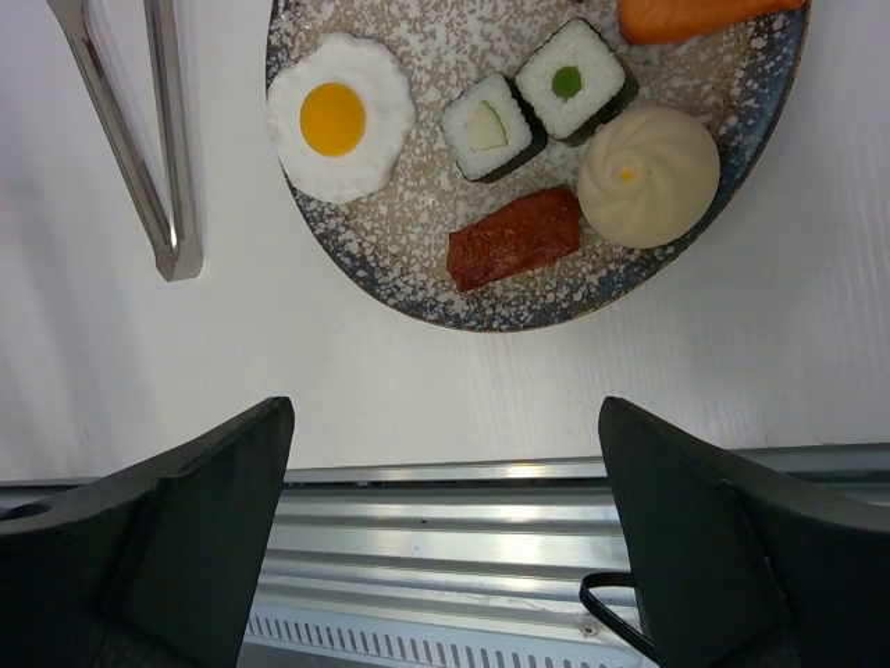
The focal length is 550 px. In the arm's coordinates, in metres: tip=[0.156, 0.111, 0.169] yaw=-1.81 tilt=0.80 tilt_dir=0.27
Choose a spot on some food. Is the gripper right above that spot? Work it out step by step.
Food: pixel (338, 118)
Where the gripper would land: (582, 324)
Gap right in the picture: about -0.134 m
Gap up in the picture: about 0.112 m
Picture right, in the arm's axes = (cos(yaw), sin(yaw)) = (cos(-1.81), sin(-1.81)) = (-0.237, -0.972)
Picture up, in the arm's axes = (-sin(yaw), cos(yaw)) = (0.972, -0.237)
Move = gap right * picture right + gap up * picture up = -0.134 * (-0.237, -0.972) + 0.112 * (0.972, -0.237) = (0.141, 0.104) m
Target = tip + move = (0.156, 0.111) + (0.141, 0.104) = (0.297, 0.215) m
Distance to move = sqrt(0.141^2 + 0.104^2) = 0.175 m
Lined up (within 0.02 m)? 0.175 >= 0.02, so no
